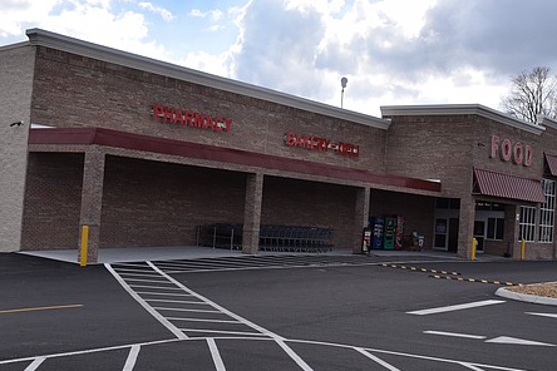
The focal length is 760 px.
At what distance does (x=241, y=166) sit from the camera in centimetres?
2777

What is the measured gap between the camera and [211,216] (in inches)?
1242

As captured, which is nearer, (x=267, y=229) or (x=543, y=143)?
(x=267, y=229)

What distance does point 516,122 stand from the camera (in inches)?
1658

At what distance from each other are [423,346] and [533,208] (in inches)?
1390

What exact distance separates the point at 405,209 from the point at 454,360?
3191cm

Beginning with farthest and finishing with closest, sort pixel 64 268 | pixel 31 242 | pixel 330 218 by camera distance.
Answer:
pixel 330 218, pixel 31 242, pixel 64 268

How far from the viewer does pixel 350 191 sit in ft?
125

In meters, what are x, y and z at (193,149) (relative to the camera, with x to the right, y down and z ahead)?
(-2.85, -1.20, 26.16)

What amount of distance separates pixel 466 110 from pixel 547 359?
96.4 feet

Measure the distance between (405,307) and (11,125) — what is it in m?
15.2

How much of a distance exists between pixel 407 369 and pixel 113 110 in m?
20.0

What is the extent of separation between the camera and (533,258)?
43564 mm

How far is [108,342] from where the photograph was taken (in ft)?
35.2

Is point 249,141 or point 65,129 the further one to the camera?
point 249,141

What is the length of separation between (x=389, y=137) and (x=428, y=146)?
2401 millimetres

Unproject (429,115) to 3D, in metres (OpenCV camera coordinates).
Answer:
(7.94, -3.66, 39.78)

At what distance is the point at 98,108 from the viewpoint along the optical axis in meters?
26.8

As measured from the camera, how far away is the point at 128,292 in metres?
17.1

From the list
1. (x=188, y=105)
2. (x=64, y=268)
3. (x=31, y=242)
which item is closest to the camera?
(x=64, y=268)

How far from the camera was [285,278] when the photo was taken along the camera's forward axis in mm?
21749

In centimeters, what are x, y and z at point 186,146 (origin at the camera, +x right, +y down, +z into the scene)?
(-307, -132, 2586)

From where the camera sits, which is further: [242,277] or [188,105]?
[188,105]
